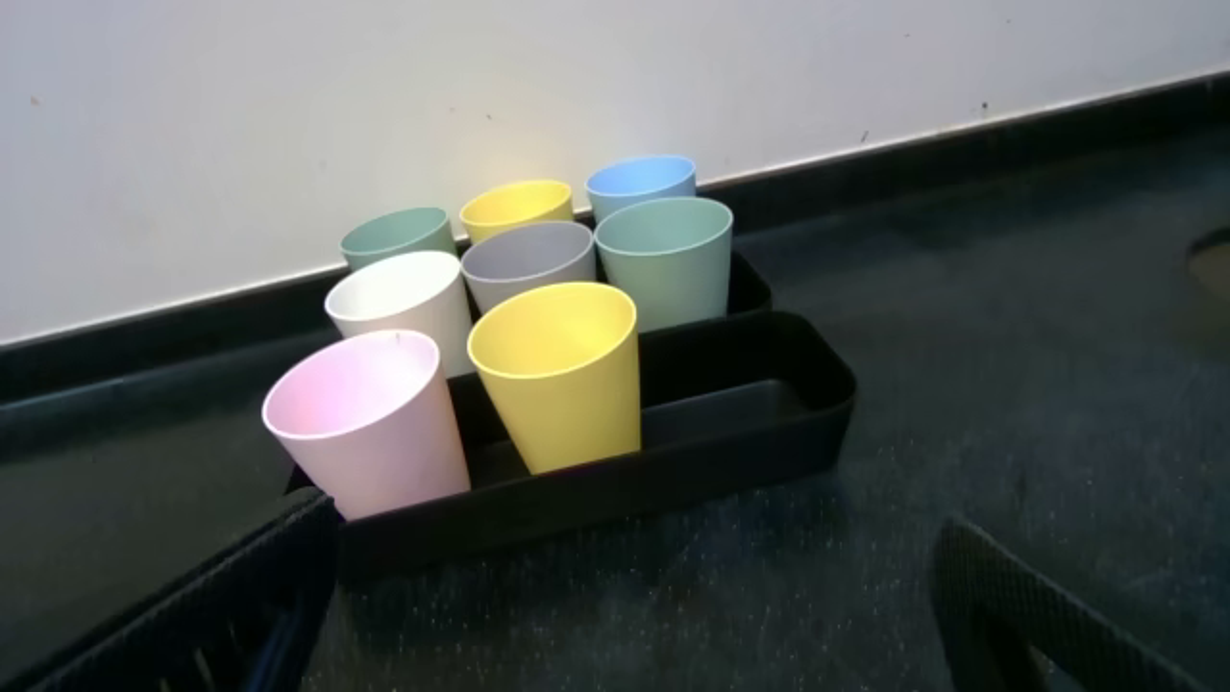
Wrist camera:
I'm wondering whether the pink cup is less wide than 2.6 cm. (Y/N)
N
